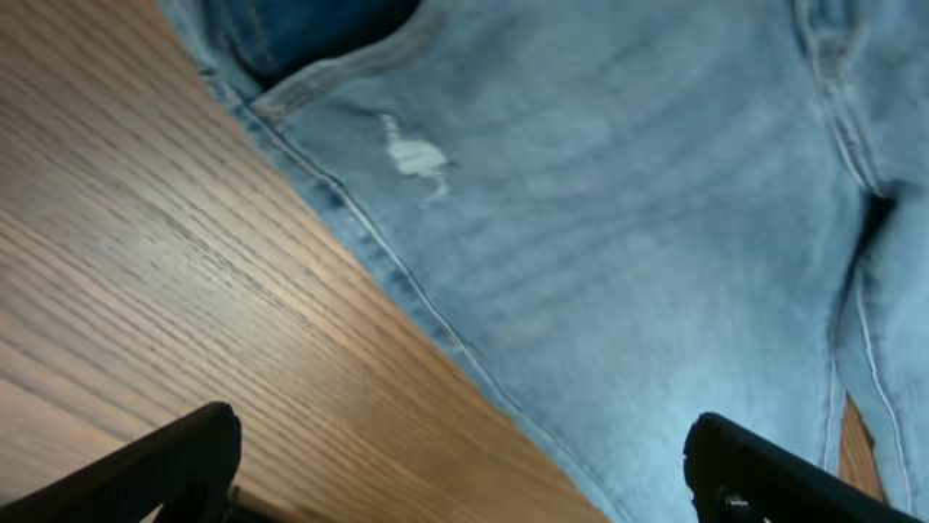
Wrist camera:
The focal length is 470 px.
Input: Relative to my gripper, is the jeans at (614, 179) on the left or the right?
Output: right
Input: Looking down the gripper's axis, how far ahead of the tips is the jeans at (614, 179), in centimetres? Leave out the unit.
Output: 14.6
